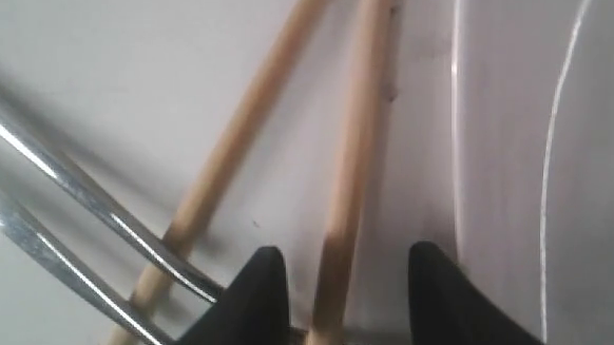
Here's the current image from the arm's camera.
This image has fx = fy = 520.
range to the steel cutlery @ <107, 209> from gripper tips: 3 in
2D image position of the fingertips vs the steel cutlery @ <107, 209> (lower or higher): lower
